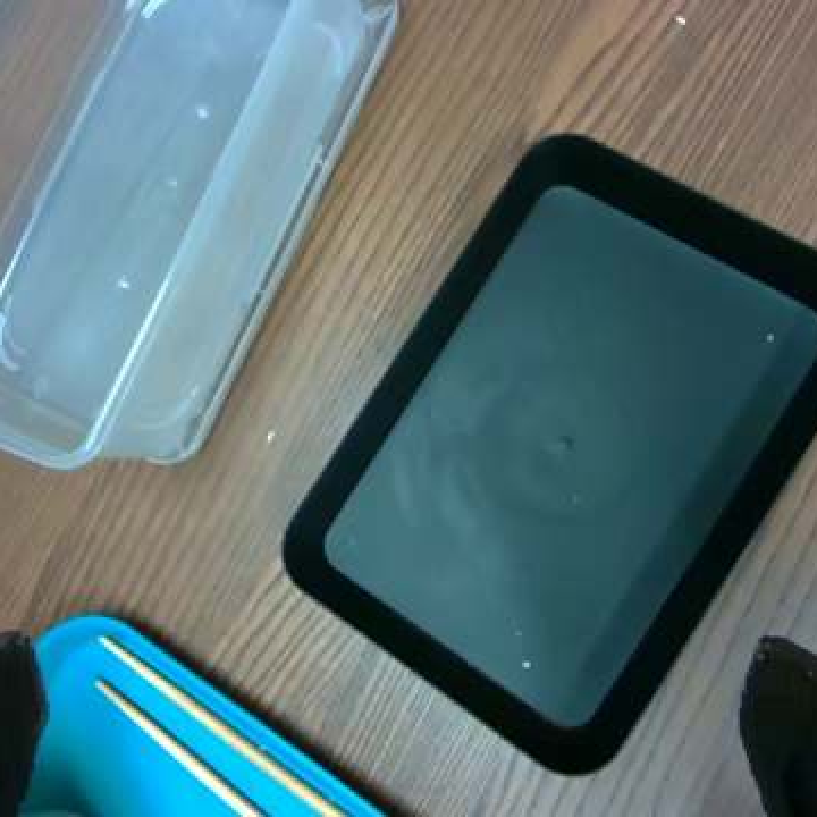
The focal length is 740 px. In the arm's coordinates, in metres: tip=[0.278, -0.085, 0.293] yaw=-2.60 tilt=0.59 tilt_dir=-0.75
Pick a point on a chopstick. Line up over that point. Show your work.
Chopstick: pixel (130, 659)
Spot straight below the gripper: (494, 549)
Offset right in the image: about -0.205 m
Offset up in the image: about -0.065 m
Image right, in the arm's axes = (cos(yaw), sin(yaw)) = (cos(-2.60), sin(-2.60)) = (-0.857, -0.516)
Image up, in the arm's axes = (-sin(yaw), cos(yaw)) = (0.516, -0.857)
Move = offset right * image right + offset up * image up = -0.205 * (-0.857, -0.516) + (-0.065) * (0.516, -0.857) = (0.142, 0.161) m
Goal = tip + move = (0.278, -0.085) + (0.142, 0.161) = (0.420, 0.076) m
Length of the move = sqrt(0.142^2 + 0.161^2) = 0.215 m
Lined up before moving (within 0.02 m)? 0.215 >= 0.02, so no
